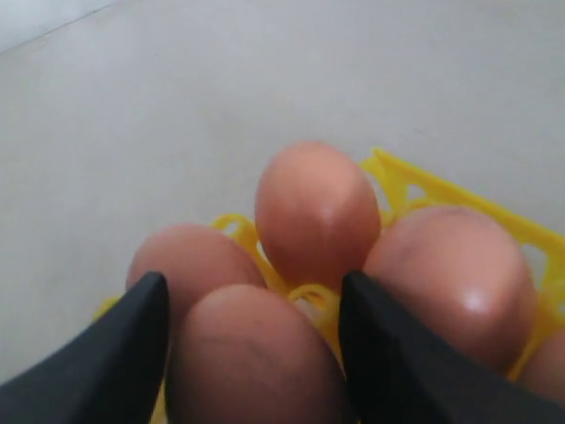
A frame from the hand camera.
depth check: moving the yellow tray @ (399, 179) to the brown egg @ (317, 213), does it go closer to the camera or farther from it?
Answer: closer
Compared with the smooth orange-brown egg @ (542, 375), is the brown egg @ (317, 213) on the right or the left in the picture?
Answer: left
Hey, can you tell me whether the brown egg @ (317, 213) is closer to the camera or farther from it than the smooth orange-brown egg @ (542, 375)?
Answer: farther
